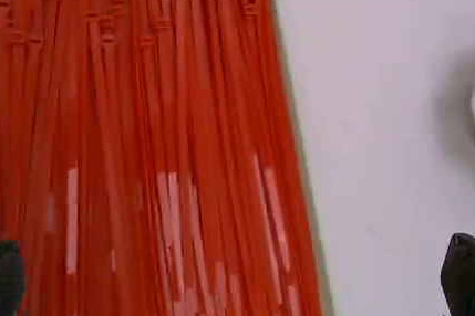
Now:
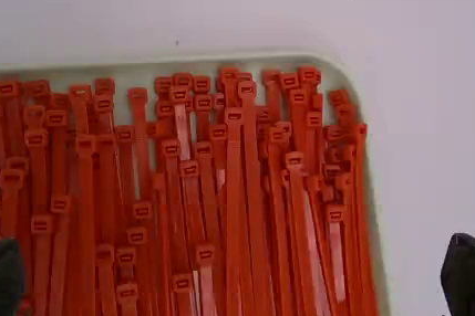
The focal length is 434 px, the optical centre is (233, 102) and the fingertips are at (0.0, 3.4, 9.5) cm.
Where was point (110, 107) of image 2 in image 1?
out of view
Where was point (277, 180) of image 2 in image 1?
out of view
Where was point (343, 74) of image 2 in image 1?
out of view
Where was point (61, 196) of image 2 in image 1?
out of view
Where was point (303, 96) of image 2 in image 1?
out of view
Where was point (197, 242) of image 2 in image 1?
[157, 17]
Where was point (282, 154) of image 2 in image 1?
out of view
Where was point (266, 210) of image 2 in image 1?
[203, 7]
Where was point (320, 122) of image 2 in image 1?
out of view
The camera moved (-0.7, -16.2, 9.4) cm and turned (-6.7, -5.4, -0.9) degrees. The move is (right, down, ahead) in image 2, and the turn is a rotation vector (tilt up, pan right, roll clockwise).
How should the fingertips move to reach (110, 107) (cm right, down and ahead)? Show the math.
Same point in image 1: out of view, so can't triangulate
Depth: about 20.5 cm
Right of the camera = (x - centre x) * depth / focal length = (110 - 233) * 20.5 / 434 = -5.8 cm
Down from the camera = (y - centre y) * depth / focal length = (107 - 102) * 20.5 / 434 = 0.2 cm
Offset = (right, down, depth) - fingertips = (-5.8, 0.2, 20.5) - (0.0, 3.4, 9.5) = (-5.8, -3.2, 11.0) cm
Between the fingers? no
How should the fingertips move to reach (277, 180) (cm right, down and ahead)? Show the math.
Same point in image 1: out of view, so can't triangulate
Depth: about 21.6 cm
Right of the camera = (x - centre x) * depth / focal length = (277 - 233) * 21.6 / 434 = 2.2 cm
Down from the camera = (y - centre y) * depth / focal length = (180 - 102) * 21.6 / 434 = 3.9 cm
Offset = (right, down, depth) - fingertips = (2.2, 3.9, 21.6) - (0.0, 3.4, 9.5) = (2.2, 0.5, 12.1) cm
Between the fingers? no
